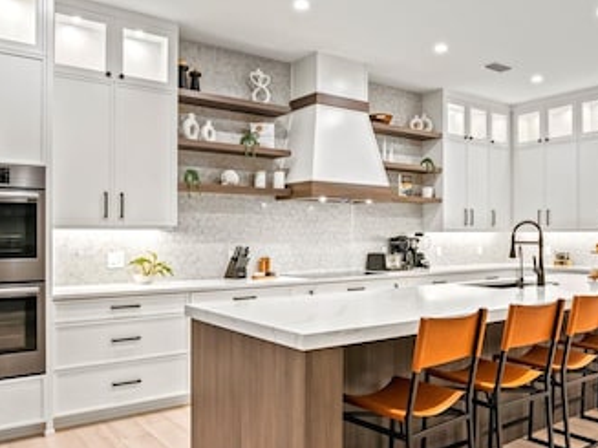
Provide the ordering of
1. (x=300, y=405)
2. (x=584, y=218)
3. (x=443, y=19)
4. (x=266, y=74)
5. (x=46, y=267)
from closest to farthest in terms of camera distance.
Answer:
(x=300, y=405)
(x=46, y=267)
(x=443, y=19)
(x=266, y=74)
(x=584, y=218)

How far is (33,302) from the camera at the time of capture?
12.4 feet

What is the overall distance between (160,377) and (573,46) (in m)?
4.52

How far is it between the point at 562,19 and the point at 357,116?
6.50ft

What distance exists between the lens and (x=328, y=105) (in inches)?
215

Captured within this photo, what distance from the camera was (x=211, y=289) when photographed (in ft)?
14.6

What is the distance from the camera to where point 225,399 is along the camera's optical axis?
2574 millimetres

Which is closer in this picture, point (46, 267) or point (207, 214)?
point (46, 267)

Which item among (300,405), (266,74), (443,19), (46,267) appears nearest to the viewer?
(300,405)

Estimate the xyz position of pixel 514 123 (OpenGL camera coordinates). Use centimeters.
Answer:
(284, 131, -747)

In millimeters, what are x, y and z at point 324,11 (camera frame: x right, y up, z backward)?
(207, 1620, -4481)

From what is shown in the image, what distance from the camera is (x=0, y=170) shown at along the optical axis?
12.2 feet

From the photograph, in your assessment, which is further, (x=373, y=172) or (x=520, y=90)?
(x=520, y=90)

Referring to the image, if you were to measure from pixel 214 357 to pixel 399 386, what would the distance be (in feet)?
2.79

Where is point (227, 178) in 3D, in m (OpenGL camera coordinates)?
(-0.62, 0.40, -5.22)

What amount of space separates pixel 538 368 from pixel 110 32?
376 centimetres

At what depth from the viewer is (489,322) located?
287 centimetres

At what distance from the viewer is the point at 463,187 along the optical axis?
691cm

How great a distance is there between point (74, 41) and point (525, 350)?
3.83m

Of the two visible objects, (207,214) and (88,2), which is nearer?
(88,2)

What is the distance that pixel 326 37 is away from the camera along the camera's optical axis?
16.6 feet

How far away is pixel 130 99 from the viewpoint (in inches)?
178

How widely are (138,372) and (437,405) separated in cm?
258
